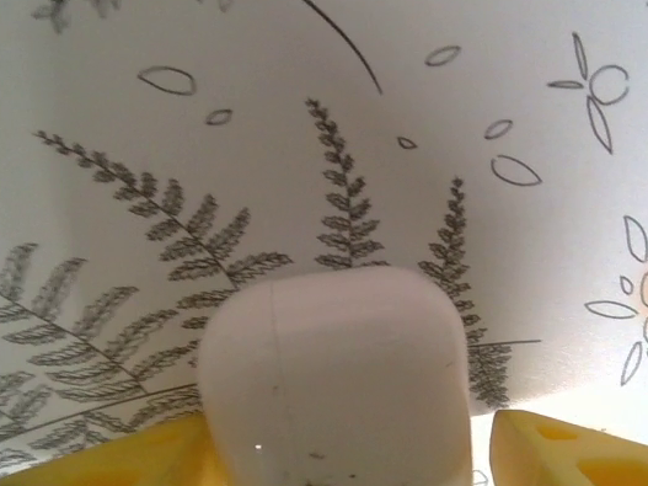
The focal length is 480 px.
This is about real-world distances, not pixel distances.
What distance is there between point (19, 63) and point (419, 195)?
6.7cm

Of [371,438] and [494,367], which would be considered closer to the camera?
[371,438]

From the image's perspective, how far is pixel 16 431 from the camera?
9.5 centimetres

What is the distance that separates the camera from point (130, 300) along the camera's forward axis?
0.288ft

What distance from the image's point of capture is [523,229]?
86 millimetres

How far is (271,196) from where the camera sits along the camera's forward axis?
0.083 metres

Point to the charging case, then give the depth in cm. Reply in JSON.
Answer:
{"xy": [333, 393], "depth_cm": 7.1}

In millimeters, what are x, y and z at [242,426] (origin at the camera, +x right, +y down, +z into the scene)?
(-12, 28, 72)

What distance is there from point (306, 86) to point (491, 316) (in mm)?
55

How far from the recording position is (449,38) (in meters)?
0.077

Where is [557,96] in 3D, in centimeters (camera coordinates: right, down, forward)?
(4.0, -2.5, 8.0)

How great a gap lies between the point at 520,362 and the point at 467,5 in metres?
0.067

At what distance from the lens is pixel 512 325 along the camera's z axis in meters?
0.092

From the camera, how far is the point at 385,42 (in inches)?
3.03

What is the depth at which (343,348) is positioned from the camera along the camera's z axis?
7.1cm
